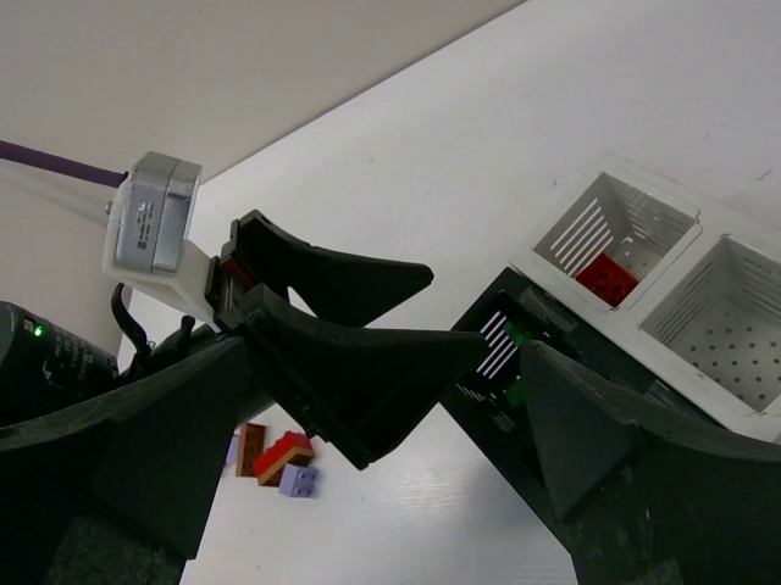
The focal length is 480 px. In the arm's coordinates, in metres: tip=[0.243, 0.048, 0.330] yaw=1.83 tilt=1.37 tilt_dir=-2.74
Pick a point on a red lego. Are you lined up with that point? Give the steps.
Red lego: at (603, 277)
Going straight down, the gripper lands at: (610, 456)
Error right in the image ≈ 0.028 m
Error up in the image ≈ 0.135 m
Image right, in the arm's axes = (cos(yaw), sin(yaw)) = (cos(1.83), sin(1.83)) = (-0.256, 0.967)
Image up, in the arm's axes = (-sin(yaw), cos(yaw)) = (-0.967, -0.256)
Move = error right × image right + error up × image up = 0.028 × (-0.256, 0.967) + 0.135 × (-0.967, -0.256) = (-0.138, -0.007) m
New position = tip + move = (0.243, 0.048) + (-0.138, -0.007) = (0.105, 0.041) m
Length of the move = √((-0.138)² + (-0.007)²) = 0.138 m
Lined up (within 0.02 m)? 0.138 ≥ 0.02, so no
